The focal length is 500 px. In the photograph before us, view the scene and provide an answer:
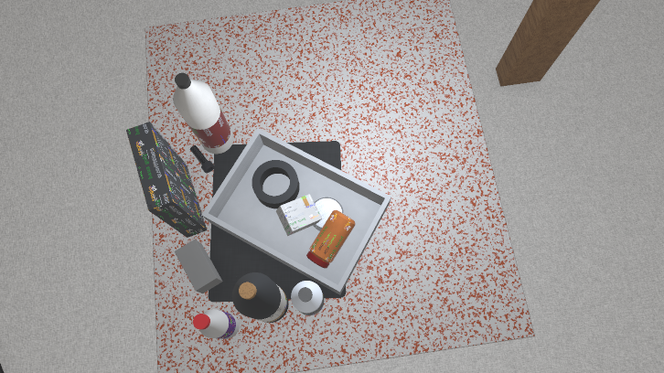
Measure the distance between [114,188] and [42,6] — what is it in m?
0.994

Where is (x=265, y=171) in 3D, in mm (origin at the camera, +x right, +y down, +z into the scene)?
(-168, -38, 1254)

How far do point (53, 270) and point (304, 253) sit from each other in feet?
4.064

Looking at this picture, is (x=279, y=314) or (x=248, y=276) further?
(x=279, y=314)

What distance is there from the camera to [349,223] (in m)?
1.157

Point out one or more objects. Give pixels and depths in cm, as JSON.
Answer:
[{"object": "bottle", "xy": [217, 324], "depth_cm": 102.1}, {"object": "block", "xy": [198, 266], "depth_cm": 116.6}, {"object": "box", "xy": [166, 181], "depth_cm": 102.1}]

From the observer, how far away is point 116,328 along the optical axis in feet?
6.071

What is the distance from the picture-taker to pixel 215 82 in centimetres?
138.8

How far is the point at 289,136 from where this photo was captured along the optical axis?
1.333 meters

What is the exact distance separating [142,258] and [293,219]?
3.398ft

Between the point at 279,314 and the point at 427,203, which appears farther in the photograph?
the point at 427,203

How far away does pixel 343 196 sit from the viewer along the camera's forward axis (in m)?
1.275

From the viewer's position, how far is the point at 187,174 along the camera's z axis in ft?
4.157

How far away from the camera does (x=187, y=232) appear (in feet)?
3.996

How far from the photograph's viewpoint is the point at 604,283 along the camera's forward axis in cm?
186.5

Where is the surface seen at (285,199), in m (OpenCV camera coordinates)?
(-0.114, 0.033, 1.225)

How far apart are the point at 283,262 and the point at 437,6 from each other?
2.827ft

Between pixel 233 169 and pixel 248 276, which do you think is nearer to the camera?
pixel 248 276
